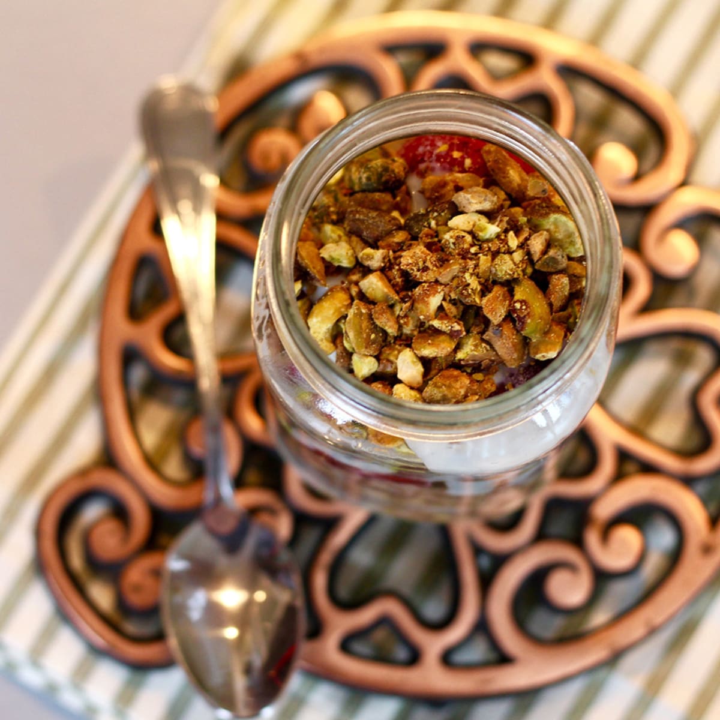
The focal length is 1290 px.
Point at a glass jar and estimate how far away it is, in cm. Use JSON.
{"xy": [420, 432], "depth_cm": 23.3}
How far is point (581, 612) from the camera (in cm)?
31.2
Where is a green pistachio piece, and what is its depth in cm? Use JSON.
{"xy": [530, 309], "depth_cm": 24.0}
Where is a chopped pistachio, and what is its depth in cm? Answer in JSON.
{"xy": [328, 315], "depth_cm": 24.6}
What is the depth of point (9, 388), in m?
0.328
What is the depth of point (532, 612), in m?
0.314
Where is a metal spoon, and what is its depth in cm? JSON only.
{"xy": [223, 545], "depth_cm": 31.2}
